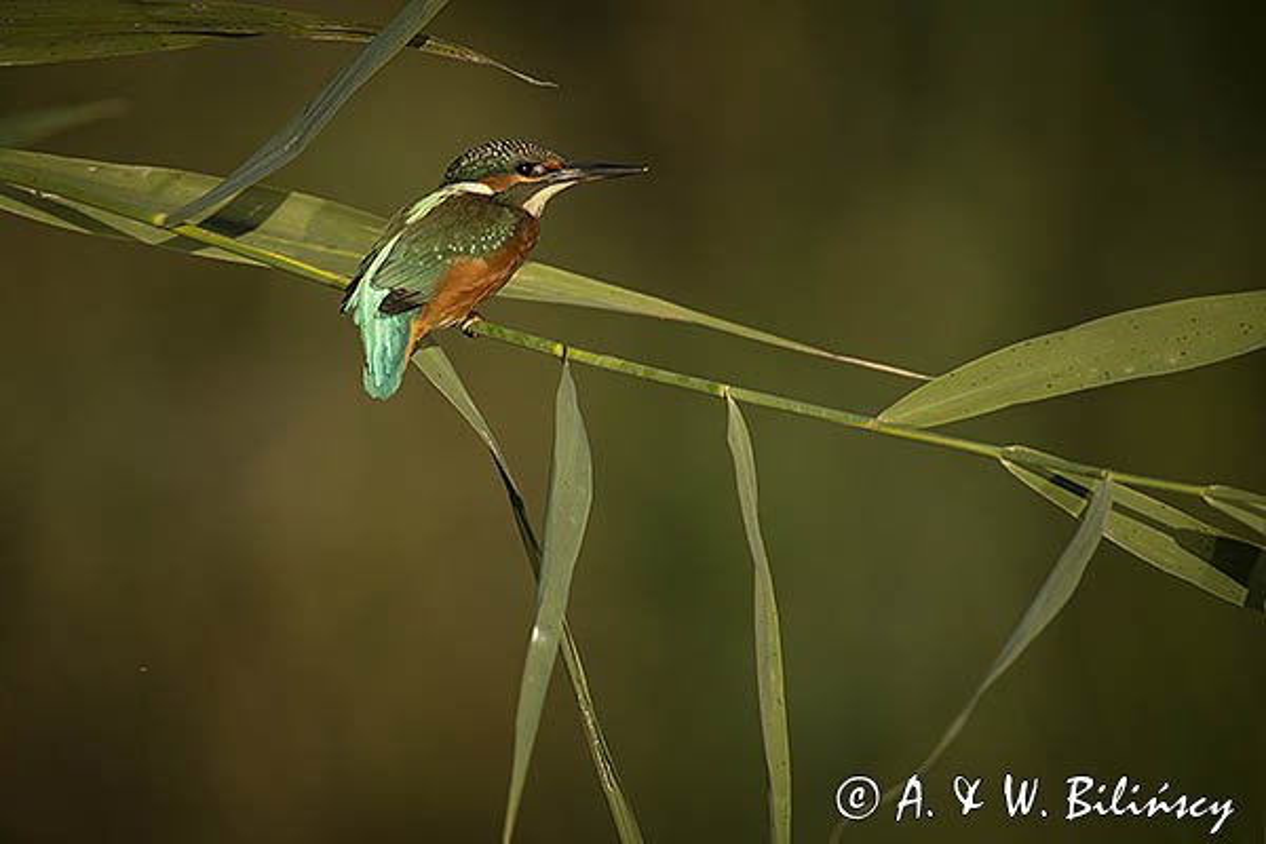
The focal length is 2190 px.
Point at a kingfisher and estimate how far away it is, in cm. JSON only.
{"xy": [456, 250], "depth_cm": 88.3}
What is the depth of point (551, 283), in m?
1.014
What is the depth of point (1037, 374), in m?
0.975
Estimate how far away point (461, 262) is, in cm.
88.2
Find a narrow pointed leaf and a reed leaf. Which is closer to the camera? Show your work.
Narrow pointed leaf: pixel (669, 311), depth ≈ 97.9 cm
Reed leaf: pixel (1039, 608), depth ≈ 82.8 cm
Compare the depths: 82.8 < 97.9
Answer: reed leaf
